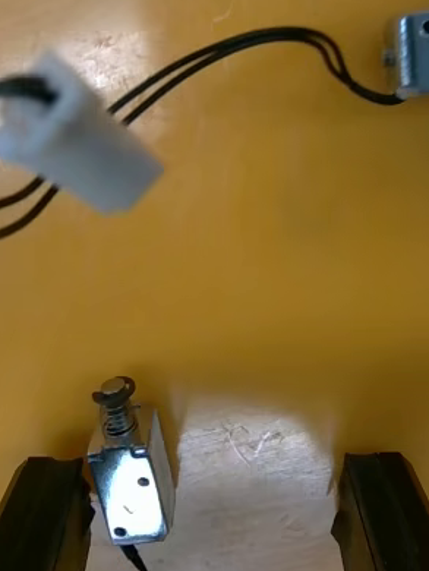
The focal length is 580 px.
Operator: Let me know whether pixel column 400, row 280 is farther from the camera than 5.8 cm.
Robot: yes
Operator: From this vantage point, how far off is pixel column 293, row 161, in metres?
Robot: 0.085 m
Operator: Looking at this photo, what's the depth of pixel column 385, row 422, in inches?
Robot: 4.0 in
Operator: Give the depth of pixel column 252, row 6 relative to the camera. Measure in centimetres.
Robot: 7.7 cm
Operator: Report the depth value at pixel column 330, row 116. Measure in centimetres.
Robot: 8.2 cm
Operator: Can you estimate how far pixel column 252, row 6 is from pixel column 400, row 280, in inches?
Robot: 1.9 in
